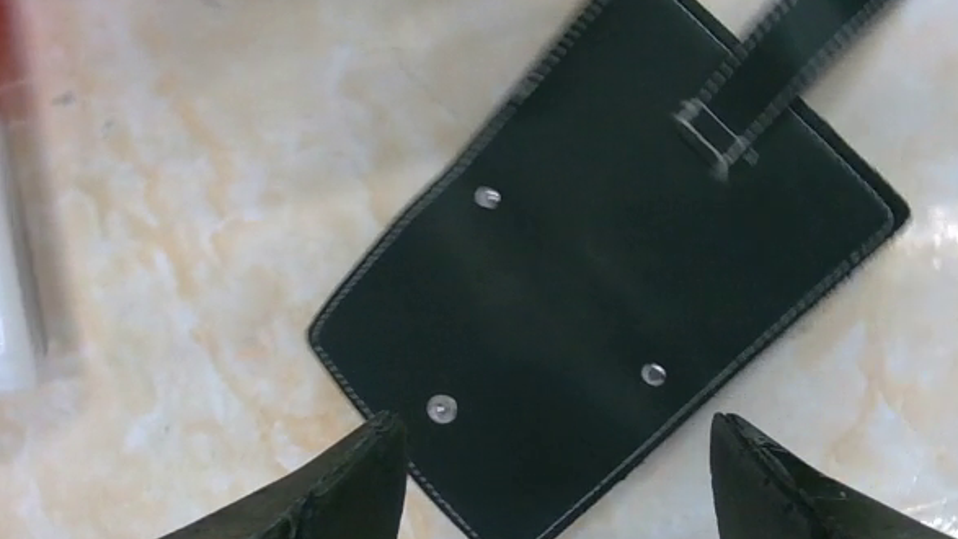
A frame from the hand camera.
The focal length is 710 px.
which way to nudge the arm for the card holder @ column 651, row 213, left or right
right
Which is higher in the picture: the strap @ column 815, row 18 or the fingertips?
the strap @ column 815, row 18
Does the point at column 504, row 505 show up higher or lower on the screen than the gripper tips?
lower
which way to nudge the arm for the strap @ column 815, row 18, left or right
right
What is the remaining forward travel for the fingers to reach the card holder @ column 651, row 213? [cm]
approximately 7.4 centimetres
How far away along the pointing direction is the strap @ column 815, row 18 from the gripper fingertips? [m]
approximately 0.092 metres
